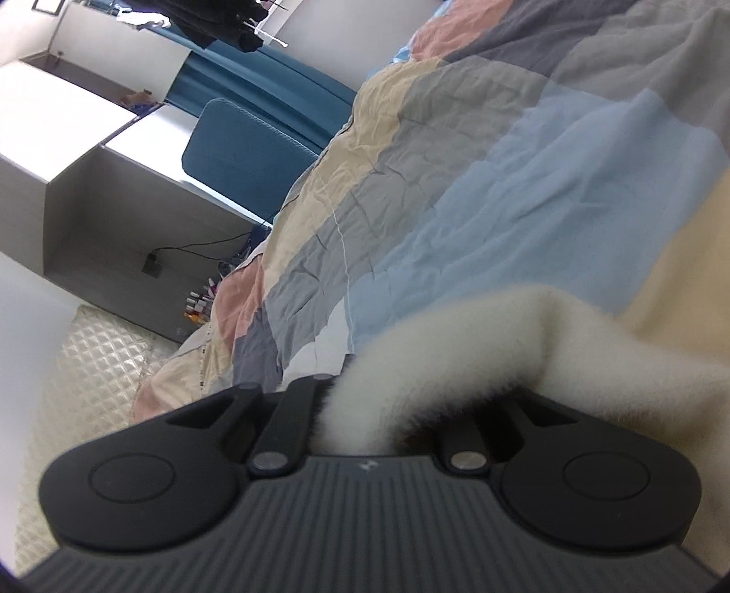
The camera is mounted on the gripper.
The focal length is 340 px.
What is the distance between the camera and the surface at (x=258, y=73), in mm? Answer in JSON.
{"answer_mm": 1611}

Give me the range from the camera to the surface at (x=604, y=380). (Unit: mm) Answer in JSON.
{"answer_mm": 74}

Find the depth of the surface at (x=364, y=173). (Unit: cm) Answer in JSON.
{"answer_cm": 40.2}

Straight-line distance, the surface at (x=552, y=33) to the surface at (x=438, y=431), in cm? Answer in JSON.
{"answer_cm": 28.2}

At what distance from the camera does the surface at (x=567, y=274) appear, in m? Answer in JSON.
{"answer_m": 0.129}

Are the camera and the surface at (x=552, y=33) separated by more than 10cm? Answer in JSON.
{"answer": true}

